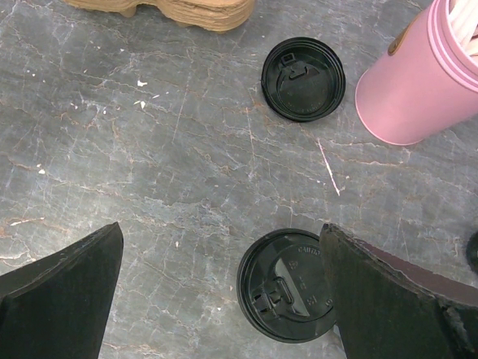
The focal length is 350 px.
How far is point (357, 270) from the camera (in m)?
0.11
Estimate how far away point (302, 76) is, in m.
0.39
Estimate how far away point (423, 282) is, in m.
0.08
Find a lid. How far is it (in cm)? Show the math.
Location: (284, 294)
Endpoints: (270, 232), (294, 342)
Size in pixels = sqrt((294 - 270)^2 + (342 - 232)^2) = 113 px
Actual size: about 8.6 cm
Depth = focal length * actual size / size in pixels = 350 * 8.6 / 113 = 26.6 cm
